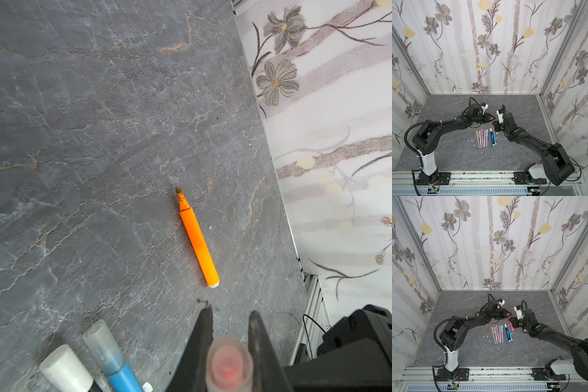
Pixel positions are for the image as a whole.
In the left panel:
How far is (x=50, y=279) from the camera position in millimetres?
168

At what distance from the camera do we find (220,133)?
0.351 meters

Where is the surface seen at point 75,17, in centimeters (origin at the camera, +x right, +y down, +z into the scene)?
(-10.3, -14.6, 21.0)

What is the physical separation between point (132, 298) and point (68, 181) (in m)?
0.104

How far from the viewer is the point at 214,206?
309mm

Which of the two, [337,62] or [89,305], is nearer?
[89,305]

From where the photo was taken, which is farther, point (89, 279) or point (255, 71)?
point (255, 71)

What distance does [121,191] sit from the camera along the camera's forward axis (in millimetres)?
214

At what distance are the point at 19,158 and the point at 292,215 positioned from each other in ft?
1.922

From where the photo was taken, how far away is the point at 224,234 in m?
0.316

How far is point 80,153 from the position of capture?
0.640ft

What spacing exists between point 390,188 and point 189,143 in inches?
18.56

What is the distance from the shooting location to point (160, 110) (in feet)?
0.867

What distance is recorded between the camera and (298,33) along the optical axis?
1.532 ft

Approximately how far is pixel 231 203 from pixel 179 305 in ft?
0.524

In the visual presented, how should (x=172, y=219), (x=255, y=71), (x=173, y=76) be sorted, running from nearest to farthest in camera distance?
(x=172, y=219) < (x=173, y=76) < (x=255, y=71)

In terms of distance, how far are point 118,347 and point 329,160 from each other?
53.4cm

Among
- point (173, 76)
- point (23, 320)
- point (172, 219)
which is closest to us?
point (23, 320)

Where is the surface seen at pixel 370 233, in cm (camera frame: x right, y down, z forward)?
(43.2, 8.6, 48.3)

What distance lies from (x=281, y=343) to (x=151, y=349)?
298mm

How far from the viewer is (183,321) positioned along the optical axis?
0.238m

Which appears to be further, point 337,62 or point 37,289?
point 337,62

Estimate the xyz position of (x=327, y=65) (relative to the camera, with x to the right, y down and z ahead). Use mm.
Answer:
(294, -273, 447)
